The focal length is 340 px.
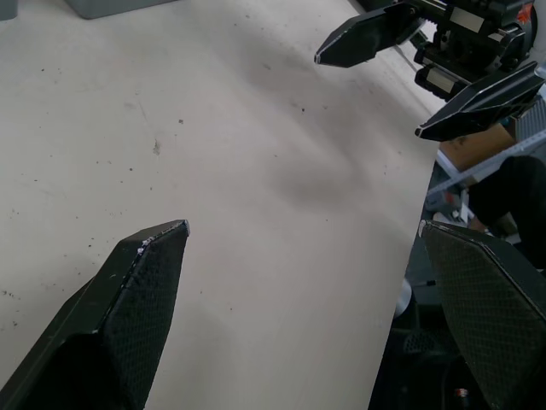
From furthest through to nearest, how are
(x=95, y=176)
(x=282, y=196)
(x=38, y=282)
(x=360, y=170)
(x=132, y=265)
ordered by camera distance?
(x=360, y=170) → (x=282, y=196) → (x=95, y=176) → (x=38, y=282) → (x=132, y=265)

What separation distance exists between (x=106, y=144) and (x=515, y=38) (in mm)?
213

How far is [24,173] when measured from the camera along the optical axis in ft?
0.372

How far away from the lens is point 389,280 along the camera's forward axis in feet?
0.668

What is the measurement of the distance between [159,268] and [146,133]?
0.089m

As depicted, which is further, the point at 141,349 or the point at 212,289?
the point at 212,289

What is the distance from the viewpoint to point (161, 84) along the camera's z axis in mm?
164

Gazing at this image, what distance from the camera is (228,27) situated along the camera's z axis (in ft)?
0.704

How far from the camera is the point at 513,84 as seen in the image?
0.534 ft

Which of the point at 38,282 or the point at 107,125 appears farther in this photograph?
the point at 107,125

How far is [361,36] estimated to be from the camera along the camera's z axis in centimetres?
20.2

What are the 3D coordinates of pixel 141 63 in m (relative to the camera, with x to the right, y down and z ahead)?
(-0.064, -0.067, 0.162)

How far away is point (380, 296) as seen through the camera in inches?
7.57

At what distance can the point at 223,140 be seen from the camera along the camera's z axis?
0.172 metres

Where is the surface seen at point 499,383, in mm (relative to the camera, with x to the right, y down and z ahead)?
(45, 36, 66)

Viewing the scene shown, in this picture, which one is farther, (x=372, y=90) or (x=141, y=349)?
(x=372, y=90)

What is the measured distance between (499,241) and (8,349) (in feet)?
0.429

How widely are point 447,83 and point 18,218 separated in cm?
23.4

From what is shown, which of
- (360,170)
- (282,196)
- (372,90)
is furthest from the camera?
(372,90)

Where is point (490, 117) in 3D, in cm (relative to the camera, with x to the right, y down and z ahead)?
(10.6, -4.1, 16.1)

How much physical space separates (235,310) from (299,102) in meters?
0.147

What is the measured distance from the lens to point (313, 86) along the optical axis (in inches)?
9.68

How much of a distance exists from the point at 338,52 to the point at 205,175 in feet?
0.370
